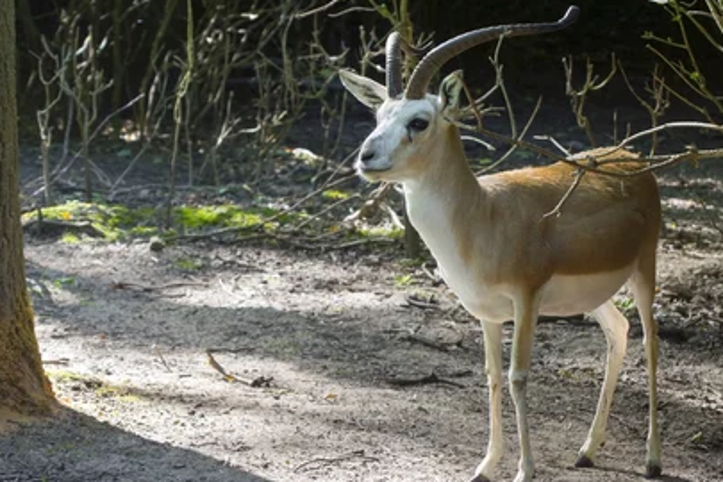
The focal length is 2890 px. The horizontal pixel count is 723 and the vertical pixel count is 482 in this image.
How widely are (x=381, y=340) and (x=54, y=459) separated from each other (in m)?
5.21

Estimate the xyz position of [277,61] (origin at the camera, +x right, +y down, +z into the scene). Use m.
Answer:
(-0.92, -1.97, 31.69)

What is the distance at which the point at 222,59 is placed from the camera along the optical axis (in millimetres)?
27725

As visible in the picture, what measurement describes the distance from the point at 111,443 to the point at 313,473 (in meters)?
0.87

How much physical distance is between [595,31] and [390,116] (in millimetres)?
25427

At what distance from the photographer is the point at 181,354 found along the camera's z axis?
15.7m

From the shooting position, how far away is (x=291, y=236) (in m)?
21.2

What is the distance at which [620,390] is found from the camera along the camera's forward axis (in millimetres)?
15609

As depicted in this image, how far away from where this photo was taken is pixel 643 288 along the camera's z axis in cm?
1353

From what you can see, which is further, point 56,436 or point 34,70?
point 34,70

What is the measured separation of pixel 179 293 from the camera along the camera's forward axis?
18.4 metres

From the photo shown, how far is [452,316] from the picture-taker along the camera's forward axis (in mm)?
17799

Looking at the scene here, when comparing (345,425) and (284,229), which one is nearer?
(345,425)

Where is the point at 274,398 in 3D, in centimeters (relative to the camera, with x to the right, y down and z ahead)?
(-43, 77, 1412)

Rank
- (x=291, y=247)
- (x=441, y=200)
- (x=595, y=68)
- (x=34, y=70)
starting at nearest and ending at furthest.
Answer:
(x=441, y=200) → (x=291, y=247) → (x=34, y=70) → (x=595, y=68)

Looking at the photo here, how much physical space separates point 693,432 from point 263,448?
9.09ft

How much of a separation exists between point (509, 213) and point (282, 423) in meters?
1.69

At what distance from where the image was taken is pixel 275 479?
11.7m

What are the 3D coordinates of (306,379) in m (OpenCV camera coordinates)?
(-0.29, 0.72, 15.01)

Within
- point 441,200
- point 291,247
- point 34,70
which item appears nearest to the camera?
point 441,200

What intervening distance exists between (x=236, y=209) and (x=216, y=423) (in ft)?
31.2

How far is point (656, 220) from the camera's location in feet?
44.6

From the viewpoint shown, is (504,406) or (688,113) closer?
(504,406)
